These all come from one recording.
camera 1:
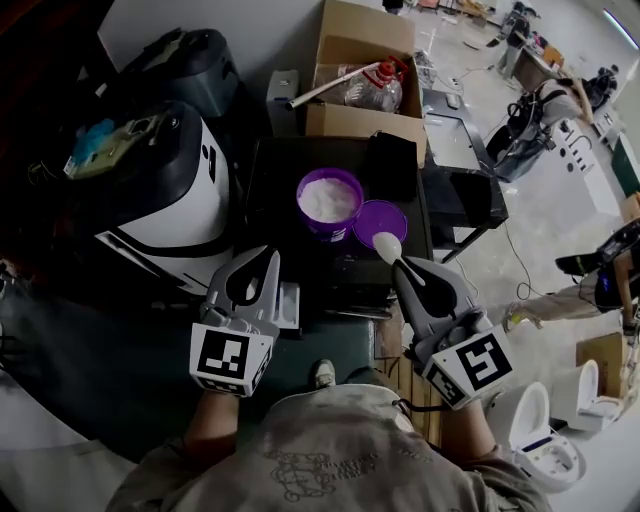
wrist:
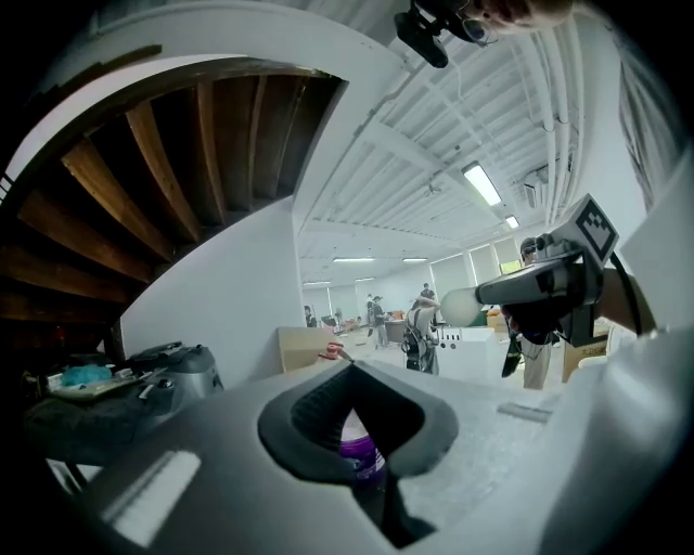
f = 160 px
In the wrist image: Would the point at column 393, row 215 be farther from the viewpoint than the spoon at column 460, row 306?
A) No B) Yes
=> B
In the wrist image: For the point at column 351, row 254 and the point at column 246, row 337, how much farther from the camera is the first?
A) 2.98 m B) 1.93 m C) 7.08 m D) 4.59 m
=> A
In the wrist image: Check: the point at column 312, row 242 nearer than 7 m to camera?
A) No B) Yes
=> B
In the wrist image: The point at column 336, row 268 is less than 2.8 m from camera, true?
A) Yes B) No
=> B
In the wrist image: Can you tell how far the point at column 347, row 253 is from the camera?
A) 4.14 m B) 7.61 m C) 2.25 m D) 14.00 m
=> A
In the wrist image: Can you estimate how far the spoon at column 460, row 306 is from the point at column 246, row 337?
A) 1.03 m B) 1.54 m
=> B
